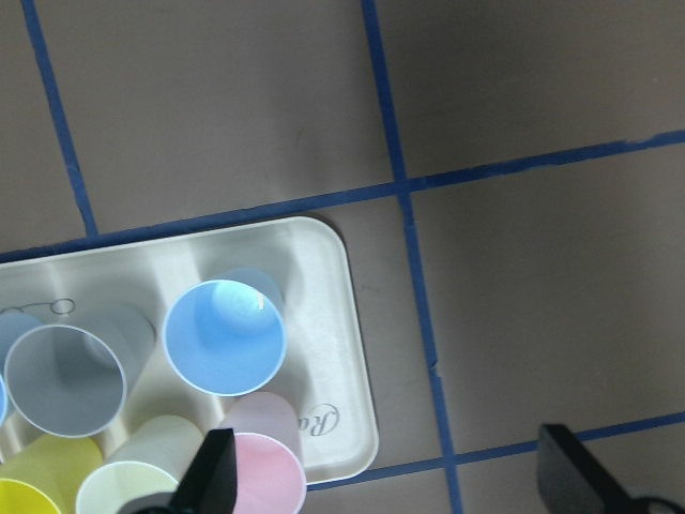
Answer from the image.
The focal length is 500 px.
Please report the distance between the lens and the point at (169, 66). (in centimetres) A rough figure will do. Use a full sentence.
From where the picture was taken, the point at (169, 66) is about 35cm away.
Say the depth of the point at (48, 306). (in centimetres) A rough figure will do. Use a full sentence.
In this image, the depth of the point at (48, 306) is roughly 38cm.
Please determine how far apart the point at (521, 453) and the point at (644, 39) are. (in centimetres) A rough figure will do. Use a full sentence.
Taking depth into account, the point at (521, 453) and the point at (644, 39) are 34cm apart.
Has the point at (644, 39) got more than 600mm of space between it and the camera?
no
